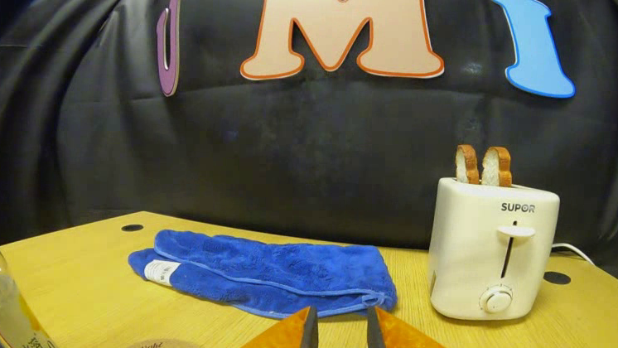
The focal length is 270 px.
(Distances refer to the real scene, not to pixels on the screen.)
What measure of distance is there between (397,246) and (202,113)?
0.529 metres

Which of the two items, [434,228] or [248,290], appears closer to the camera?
[248,290]

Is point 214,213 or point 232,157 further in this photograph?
point 214,213

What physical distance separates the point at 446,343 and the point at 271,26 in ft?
2.123

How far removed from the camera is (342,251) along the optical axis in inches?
15.81

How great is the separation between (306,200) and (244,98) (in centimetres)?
27.2

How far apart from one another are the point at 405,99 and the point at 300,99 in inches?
7.61

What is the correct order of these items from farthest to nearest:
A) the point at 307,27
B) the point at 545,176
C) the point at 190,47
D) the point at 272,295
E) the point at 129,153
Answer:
the point at 129,153 → the point at 190,47 → the point at 307,27 → the point at 545,176 → the point at 272,295

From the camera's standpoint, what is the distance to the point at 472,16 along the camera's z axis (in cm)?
36.3

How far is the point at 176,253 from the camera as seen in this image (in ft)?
1.193

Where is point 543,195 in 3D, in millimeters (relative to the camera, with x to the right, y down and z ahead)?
(225, 17, 181)

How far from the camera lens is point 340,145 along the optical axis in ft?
1.566

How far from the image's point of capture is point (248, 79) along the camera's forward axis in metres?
0.505

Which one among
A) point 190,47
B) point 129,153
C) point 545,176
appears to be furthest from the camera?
point 129,153

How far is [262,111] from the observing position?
0.510m

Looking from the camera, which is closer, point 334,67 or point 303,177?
point 334,67

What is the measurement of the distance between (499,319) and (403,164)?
0.329 m

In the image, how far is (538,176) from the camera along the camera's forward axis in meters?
0.350

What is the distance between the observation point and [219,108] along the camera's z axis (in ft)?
1.760

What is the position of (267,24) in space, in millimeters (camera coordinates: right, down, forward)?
(-97, -356, 469)

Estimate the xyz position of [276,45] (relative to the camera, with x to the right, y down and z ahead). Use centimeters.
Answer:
(-7.4, -29.3, 47.1)

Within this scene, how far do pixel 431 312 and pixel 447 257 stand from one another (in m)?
0.089

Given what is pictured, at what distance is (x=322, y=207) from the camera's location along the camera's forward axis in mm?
516
